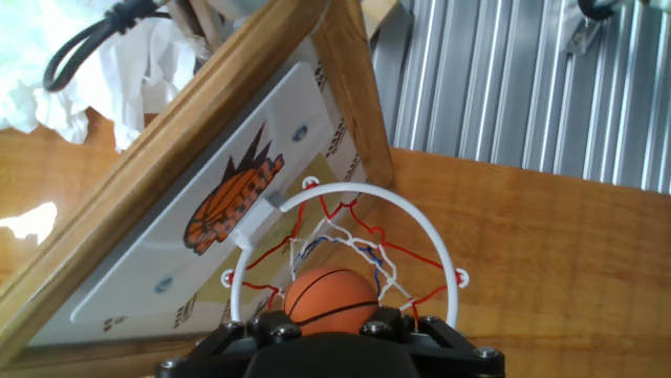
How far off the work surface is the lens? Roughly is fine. It's 53 centimeters up.
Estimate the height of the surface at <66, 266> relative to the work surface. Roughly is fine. Its height is 32 centimeters.
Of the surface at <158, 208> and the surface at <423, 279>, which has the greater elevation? It's the surface at <158, 208>.
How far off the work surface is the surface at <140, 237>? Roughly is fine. Its height is 30 centimeters.
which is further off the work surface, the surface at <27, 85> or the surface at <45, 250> It's the surface at <45, 250>.
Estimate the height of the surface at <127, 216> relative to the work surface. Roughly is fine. It's 32 centimeters up.
